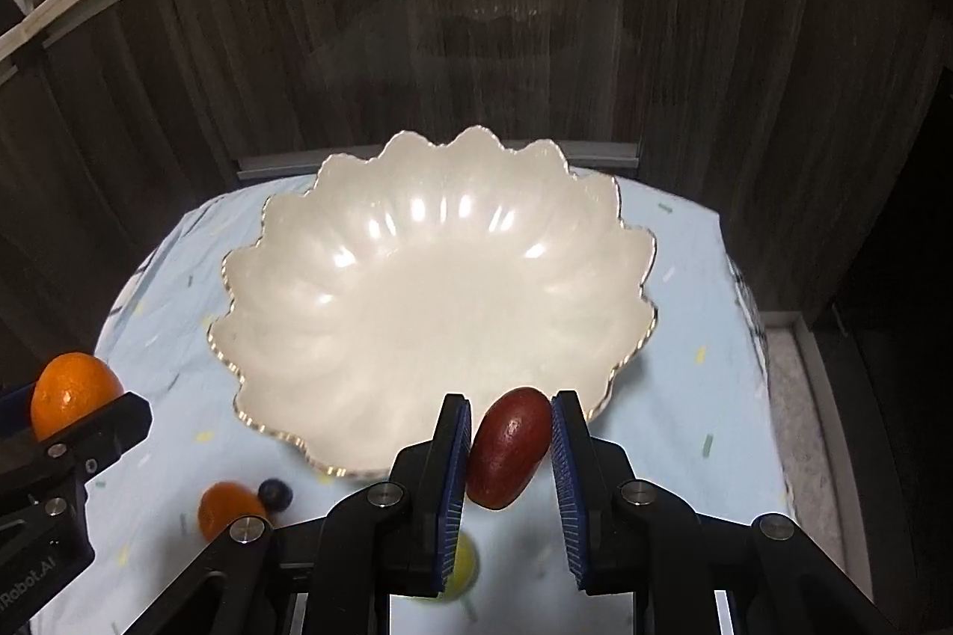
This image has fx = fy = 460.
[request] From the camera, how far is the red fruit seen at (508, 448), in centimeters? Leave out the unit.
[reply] 10.5
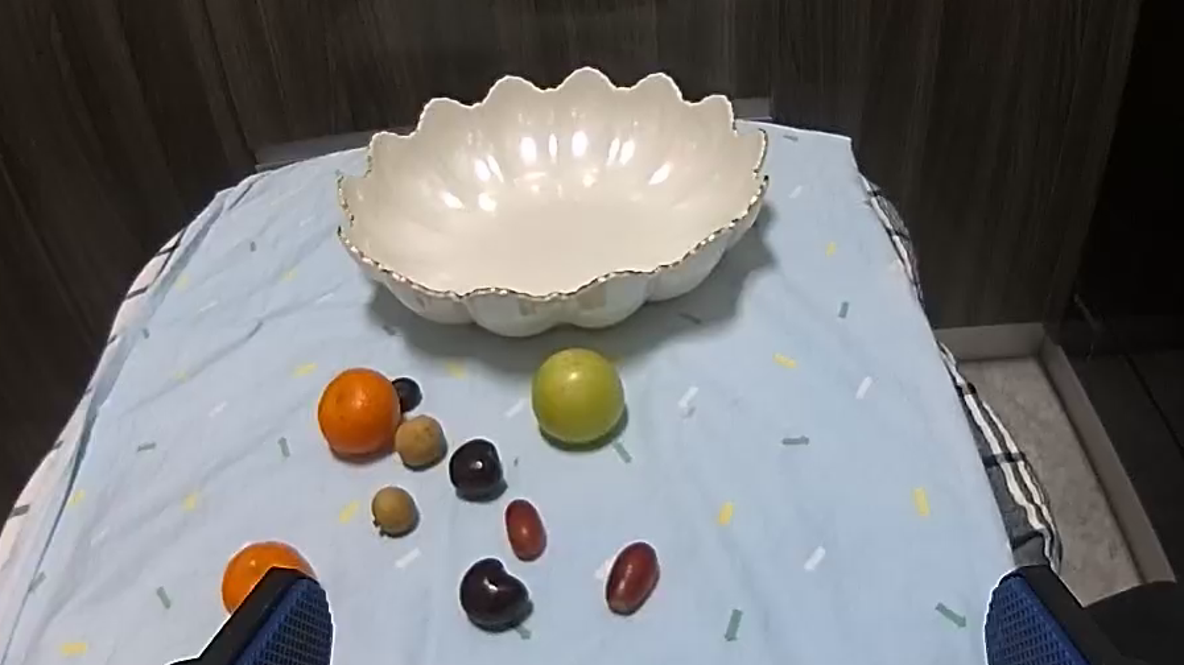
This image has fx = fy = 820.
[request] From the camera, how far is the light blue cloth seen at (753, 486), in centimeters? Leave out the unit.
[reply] 39.4
